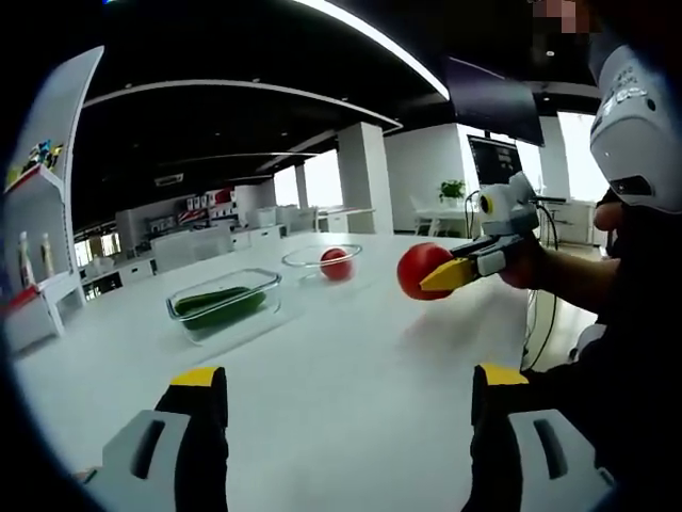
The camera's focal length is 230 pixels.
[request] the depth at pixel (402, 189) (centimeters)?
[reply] That's 498.0 cm.
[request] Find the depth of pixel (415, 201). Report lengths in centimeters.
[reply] I'd estimate 275.5 cm.
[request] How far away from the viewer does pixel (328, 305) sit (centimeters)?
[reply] Depth: 37.2 cm.
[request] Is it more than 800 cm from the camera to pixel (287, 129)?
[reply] Nope
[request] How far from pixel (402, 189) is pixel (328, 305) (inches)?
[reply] I'd say 200.0 in.
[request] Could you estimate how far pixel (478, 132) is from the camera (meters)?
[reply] It's 3.444 m away.
